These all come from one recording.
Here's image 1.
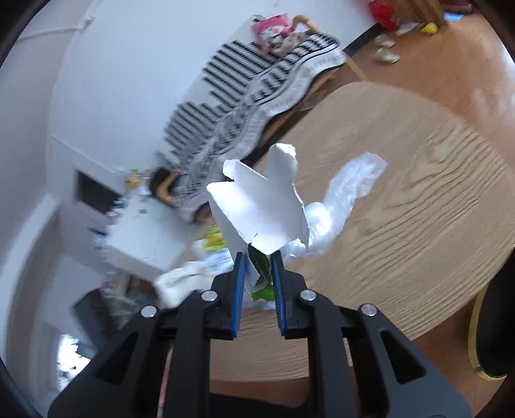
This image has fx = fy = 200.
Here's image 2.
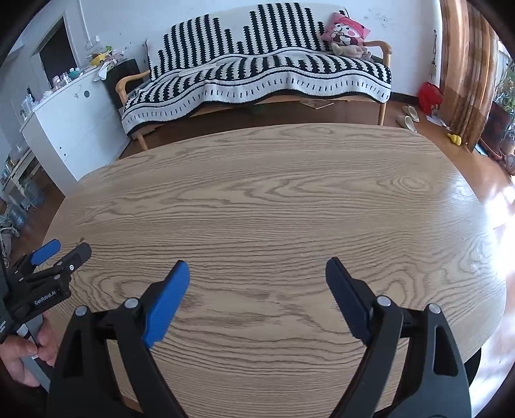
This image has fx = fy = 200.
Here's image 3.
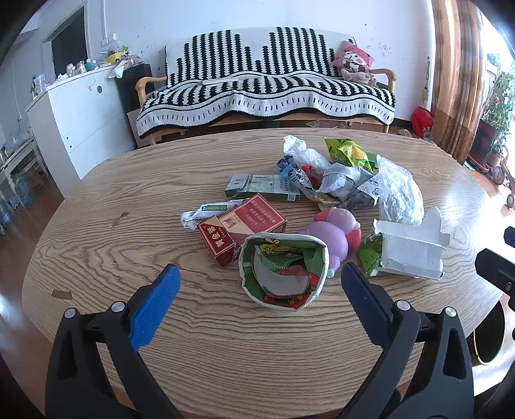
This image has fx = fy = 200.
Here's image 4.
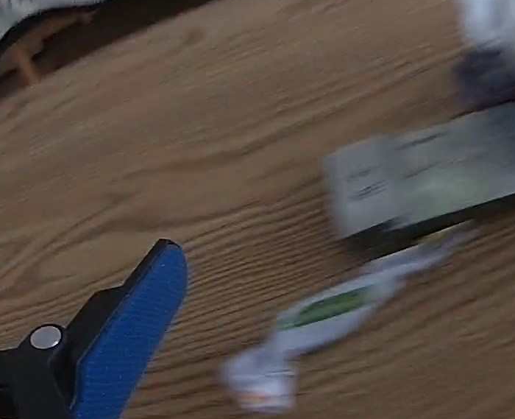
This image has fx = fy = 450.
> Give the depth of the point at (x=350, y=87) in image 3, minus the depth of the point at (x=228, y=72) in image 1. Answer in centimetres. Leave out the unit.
-37.6
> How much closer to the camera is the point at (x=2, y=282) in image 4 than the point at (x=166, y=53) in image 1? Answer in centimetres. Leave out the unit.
91.0
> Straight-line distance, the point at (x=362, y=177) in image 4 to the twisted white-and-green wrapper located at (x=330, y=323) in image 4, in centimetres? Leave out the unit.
6.6
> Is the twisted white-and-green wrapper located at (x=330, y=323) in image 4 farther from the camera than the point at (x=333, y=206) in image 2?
No
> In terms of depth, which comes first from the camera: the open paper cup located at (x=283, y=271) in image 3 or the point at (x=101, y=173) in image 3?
open paper cup located at (x=283, y=271) in image 3
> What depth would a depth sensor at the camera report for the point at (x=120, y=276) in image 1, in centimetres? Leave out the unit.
253.4
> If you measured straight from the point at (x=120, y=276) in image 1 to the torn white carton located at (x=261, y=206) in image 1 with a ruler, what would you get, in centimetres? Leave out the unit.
347.9
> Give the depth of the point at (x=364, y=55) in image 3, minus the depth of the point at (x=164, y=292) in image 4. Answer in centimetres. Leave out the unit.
94.3
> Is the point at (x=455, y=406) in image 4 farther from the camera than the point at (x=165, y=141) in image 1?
No
